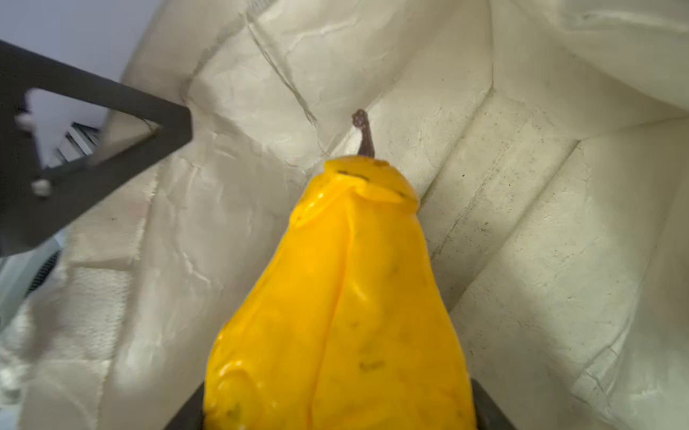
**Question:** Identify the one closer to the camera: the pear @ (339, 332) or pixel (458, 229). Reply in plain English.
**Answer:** Closer: the pear @ (339, 332)

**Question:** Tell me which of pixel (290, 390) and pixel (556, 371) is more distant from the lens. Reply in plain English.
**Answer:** My answer is pixel (556, 371).

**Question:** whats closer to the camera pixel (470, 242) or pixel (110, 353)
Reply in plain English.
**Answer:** Should be pixel (110, 353).

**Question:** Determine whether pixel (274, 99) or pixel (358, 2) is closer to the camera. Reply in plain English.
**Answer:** Pixel (358, 2).

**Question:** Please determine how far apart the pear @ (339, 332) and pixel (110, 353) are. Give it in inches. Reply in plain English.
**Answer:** approx 5.8 inches

